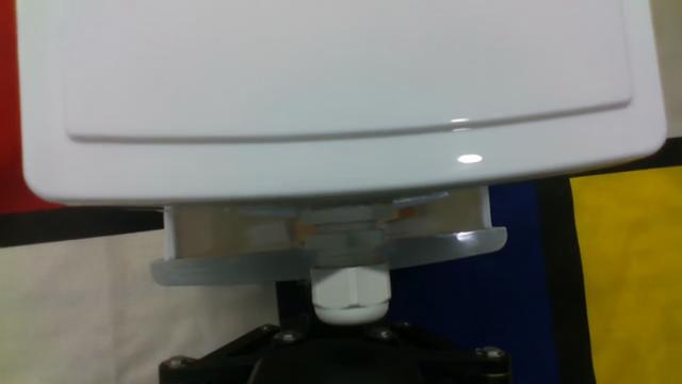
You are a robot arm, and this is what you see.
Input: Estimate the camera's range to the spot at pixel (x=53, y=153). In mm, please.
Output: 124mm
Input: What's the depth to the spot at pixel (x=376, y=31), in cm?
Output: 13.2cm
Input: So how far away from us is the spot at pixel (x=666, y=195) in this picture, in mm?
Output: 345mm
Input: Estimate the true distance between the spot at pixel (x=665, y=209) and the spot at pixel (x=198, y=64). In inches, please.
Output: 13.7in
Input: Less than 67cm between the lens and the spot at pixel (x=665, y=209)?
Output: yep
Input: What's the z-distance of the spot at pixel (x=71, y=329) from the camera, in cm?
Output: 29.6cm
